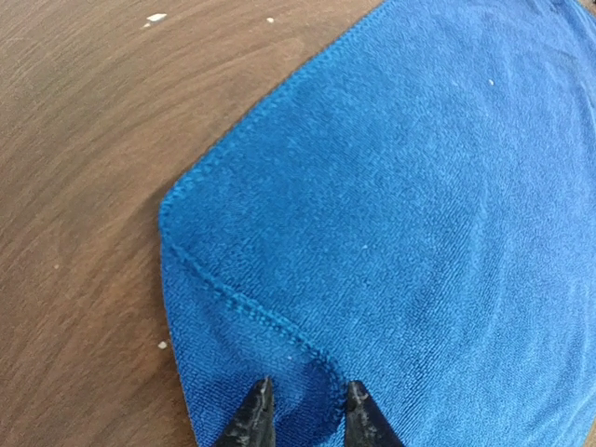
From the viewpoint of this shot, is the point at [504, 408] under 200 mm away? Yes.
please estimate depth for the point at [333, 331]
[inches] 4.1 in.
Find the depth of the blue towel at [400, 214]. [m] 0.117 m.
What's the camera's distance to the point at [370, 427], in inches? 2.5 in.
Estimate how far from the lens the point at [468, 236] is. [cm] 12.1 cm.
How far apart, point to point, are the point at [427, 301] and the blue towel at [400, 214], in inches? 1.4 in.
